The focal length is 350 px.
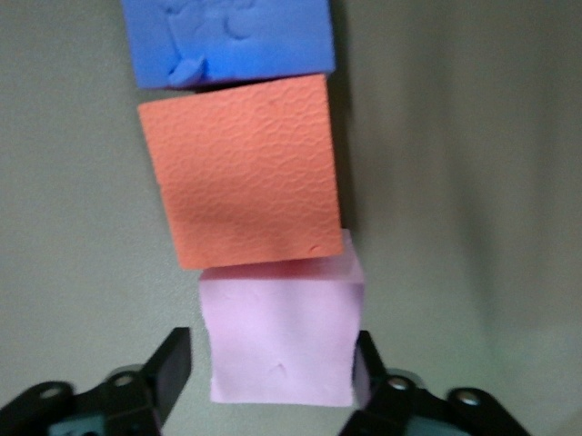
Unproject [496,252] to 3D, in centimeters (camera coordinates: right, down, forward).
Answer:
(11.9, 1.8, 20.6)

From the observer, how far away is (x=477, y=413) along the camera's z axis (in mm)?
96

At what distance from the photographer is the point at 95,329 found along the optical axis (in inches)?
7.62

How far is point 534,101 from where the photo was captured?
181 mm

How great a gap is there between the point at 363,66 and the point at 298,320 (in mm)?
120

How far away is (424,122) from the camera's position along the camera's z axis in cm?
17.8

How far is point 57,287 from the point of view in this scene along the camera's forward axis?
0.184m

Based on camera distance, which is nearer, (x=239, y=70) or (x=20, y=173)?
(x=239, y=70)

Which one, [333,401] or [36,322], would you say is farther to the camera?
[36,322]

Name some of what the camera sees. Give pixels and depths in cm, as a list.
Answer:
- pink matte foam cube [279,338]: 13.5 cm

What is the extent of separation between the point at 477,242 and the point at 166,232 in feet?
0.568

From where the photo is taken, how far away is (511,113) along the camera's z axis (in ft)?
0.597

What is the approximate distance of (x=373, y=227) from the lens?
0.193m

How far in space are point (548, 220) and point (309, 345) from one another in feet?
0.542

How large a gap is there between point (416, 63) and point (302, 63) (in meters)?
0.090

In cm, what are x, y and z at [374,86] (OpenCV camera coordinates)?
(3.9, -6.5, 17.0)

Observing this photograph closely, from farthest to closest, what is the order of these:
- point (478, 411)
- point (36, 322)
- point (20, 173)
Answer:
point (36, 322)
point (20, 173)
point (478, 411)

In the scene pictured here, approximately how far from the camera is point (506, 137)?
18.6 cm
